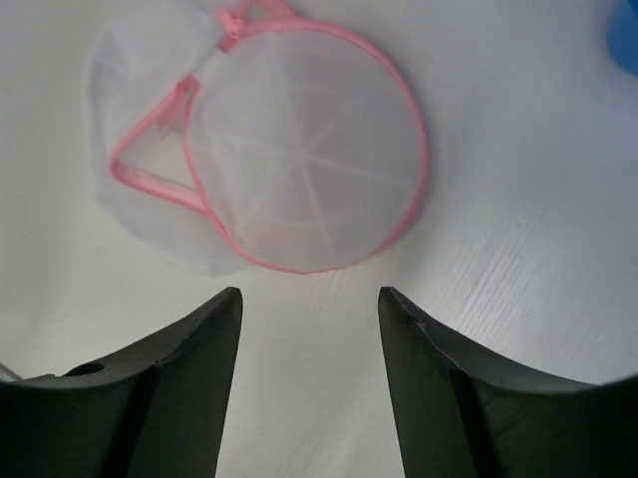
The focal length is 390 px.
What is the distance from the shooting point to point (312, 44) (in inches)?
10.09

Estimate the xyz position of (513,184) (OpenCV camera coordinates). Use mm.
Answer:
(118, -35, 235)

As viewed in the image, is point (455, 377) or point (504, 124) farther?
point (504, 124)

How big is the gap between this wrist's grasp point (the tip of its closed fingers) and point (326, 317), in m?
0.141

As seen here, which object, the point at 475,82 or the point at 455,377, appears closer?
the point at 455,377

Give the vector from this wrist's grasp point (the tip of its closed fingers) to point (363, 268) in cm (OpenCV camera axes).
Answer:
(3.4, -0.2, 12.2)

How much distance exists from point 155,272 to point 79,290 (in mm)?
90

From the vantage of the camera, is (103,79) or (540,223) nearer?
(540,223)

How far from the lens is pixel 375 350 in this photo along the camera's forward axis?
0.278 metres

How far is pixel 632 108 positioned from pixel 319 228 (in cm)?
19.4

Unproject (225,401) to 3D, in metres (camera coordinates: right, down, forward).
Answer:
(-0.029, 0.051, 0.123)

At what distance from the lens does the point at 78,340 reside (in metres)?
0.365

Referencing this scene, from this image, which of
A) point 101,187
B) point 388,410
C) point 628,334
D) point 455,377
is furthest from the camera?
point 101,187

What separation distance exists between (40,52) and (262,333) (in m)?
0.299

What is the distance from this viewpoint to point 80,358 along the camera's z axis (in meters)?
0.368

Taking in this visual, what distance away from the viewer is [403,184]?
0.833 feet

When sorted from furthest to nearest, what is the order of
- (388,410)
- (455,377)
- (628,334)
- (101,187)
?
(101,187)
(388,410)
(628,334)
(455,377)

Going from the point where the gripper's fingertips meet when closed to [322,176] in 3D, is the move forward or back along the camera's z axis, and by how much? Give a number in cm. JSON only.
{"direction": "forward", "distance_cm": 12.0}

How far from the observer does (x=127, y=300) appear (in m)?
0.339

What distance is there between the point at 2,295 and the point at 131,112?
0.243m

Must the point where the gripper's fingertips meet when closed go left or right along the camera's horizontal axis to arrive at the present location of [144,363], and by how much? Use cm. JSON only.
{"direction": "left", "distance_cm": 3.1}

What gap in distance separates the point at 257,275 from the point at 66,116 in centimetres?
21.5

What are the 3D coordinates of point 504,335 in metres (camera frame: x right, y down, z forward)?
(0.120, 0.060, 0.251)

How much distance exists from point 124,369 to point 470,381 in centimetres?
6.3

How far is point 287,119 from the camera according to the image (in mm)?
270

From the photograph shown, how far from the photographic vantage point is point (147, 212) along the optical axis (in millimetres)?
317

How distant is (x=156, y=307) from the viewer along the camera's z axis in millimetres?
331
